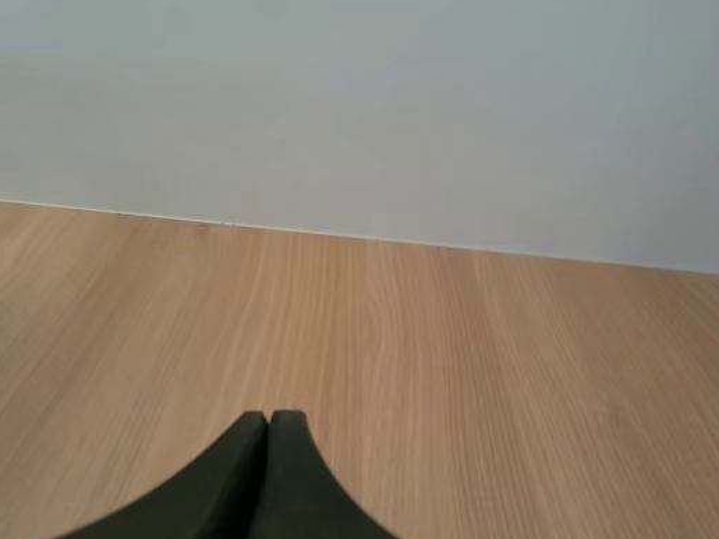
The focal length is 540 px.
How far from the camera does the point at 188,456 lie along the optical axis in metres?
0.25

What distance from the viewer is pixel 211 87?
0.37m

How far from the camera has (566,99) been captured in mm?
373

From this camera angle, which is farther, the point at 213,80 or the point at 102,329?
the point at 213,80

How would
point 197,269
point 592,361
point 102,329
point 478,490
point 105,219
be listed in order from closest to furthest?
1. point 478,490
2. point 102,329
3. point 592,361
4. point 197,269
5. point 105,219

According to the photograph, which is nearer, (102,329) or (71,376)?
(71,376)

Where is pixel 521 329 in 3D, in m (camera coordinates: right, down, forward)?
(0.107, 0.040, 0.362)

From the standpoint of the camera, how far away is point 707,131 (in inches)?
15.08

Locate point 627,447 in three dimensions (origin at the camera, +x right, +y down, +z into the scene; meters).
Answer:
(0.142, 0.095, 0.288)

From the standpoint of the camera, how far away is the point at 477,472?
0.26 m

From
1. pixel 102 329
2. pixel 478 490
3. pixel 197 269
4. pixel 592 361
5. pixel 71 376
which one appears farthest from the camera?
pixel 197 269

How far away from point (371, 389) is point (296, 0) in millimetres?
243

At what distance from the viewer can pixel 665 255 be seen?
0.44 meters

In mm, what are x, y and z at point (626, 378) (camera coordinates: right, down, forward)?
(163, 67, 335)

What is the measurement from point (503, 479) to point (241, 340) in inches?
6.48

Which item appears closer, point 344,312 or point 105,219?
point 344,312

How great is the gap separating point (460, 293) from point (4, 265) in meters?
0.32

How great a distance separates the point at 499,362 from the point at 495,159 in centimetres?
15.2

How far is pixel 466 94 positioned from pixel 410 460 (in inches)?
9.56

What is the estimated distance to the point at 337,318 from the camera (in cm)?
35.0

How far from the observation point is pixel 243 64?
0.36m

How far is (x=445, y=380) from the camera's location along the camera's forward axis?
31.3cm

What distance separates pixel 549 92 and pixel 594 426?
21.7cm
